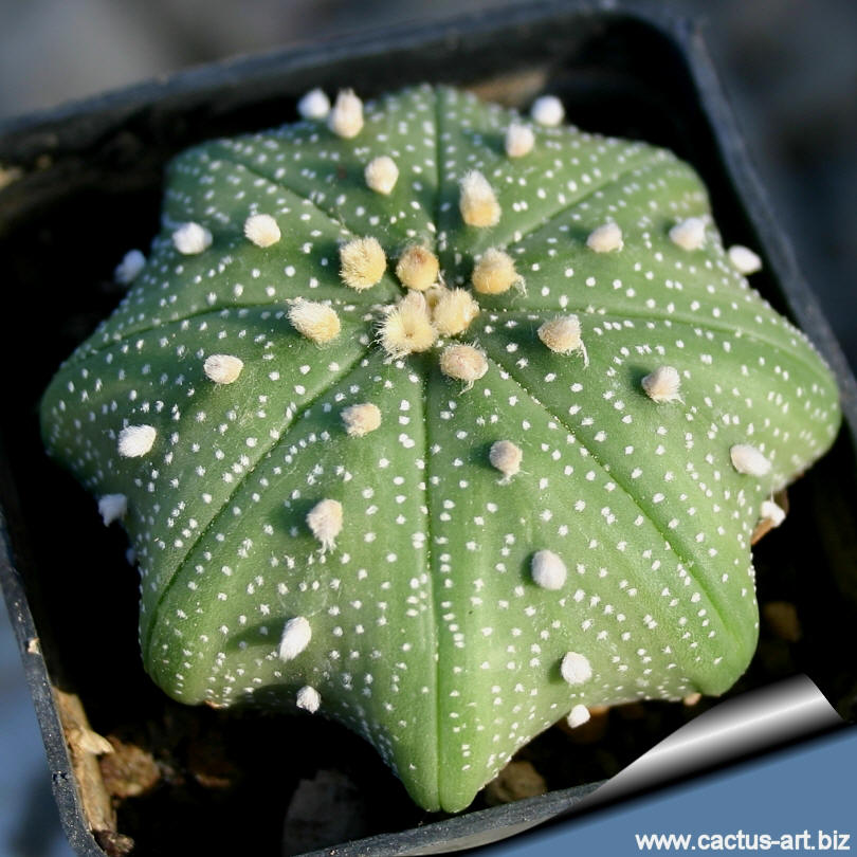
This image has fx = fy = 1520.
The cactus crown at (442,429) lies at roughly 4 in from the camera.
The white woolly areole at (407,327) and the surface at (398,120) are 1 in apart.
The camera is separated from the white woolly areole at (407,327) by 4 in.
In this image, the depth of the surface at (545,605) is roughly 4 in.
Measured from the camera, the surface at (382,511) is 4 in away.
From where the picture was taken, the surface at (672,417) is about 4 in away.
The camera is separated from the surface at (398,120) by 4 in.
